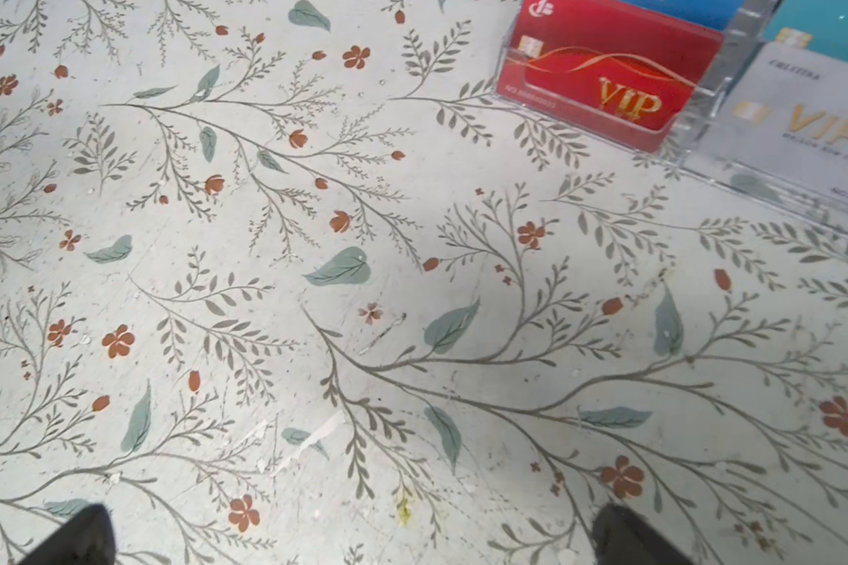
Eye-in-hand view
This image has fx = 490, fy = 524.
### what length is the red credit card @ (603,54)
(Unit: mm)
85

